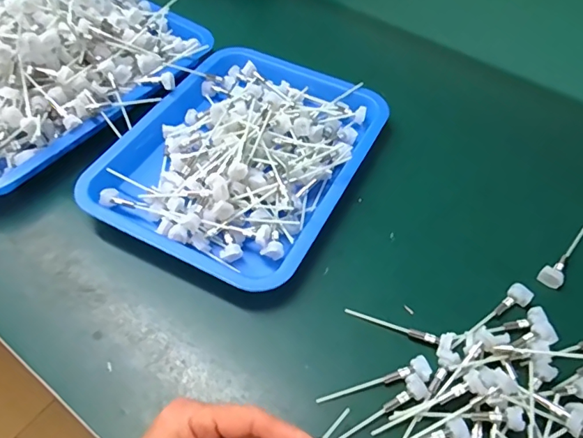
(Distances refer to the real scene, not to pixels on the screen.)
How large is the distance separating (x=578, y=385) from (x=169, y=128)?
0.44m

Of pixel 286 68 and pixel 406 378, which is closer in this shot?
pixel 406 378

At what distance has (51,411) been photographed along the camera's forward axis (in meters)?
1.09

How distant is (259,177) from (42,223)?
0.21 metres

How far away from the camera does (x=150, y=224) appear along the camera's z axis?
0.45m

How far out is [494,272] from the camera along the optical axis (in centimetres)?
43.1

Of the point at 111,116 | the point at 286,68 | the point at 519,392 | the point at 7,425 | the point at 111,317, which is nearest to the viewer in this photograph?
the point at 519,392

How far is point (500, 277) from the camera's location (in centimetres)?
42.7

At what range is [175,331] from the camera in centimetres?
39.2

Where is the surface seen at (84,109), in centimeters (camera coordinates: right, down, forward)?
(-21.5, -11.3, 49.4)

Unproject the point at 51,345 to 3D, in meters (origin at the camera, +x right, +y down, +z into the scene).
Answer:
(-0.192, 0.101, 0.380)

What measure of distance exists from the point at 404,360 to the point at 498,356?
0.239ft

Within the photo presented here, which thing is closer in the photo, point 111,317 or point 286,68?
point 111,317

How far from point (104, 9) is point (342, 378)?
19.48 inches

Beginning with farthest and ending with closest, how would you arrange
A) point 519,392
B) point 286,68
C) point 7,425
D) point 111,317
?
1. point 7,425
2. point 286,68
3. point 111,317
4. point 519,392

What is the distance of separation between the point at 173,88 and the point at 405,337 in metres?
0.35

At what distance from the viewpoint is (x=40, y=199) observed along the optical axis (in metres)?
0.48

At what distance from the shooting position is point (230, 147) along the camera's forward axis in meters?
0.46

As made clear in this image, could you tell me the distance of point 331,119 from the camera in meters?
0.52

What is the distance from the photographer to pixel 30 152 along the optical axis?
0.48m

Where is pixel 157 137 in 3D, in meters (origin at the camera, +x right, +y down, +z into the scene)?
(-0.147, -0.089, 0.520)

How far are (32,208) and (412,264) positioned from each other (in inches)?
14.77

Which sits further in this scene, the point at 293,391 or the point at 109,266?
the point at 109,266
